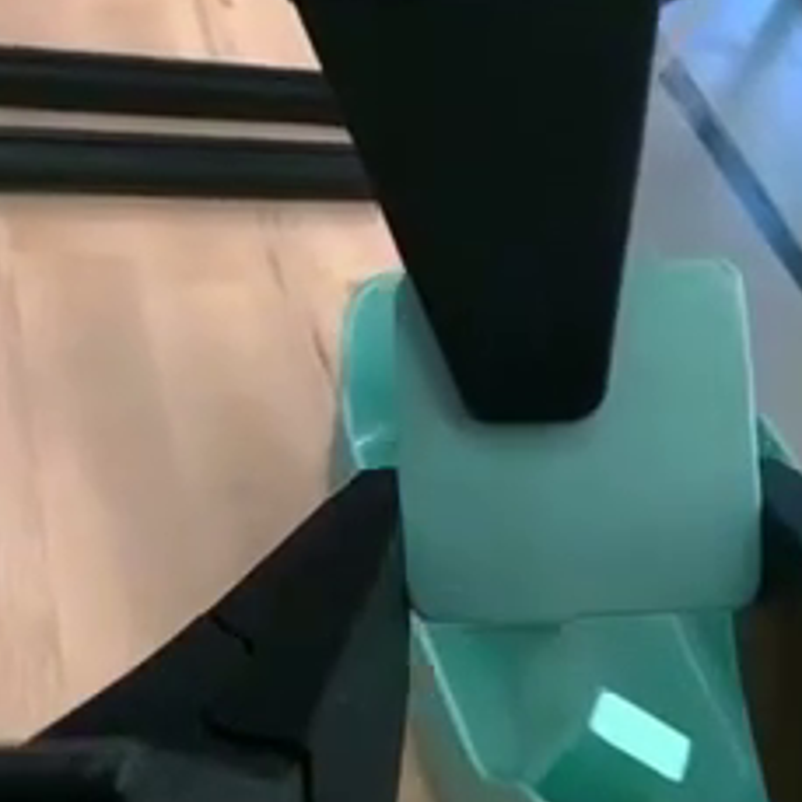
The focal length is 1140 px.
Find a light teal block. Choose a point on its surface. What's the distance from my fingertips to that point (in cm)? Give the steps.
Where the fingertips would meet: at (570, 511), depth: about 10.9 cm
Light teal block: at (586, 520), depth: about 9.3 cm
Forward = object depth - fingertip depth = 9.3 - 10.9 = -1.6 cm
Right of the fingertips: about 0.0 cm
Down from the fingertips: about -0.2 cm
Total distance = sqrt(forward^2 + right^2 + down^2) = sqrt((-1.6)^2 + 0.0^2 + (-0.2)^2) = 1.6 cm
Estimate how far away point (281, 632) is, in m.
0.07
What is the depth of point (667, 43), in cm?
270.1
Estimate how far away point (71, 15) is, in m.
0.55
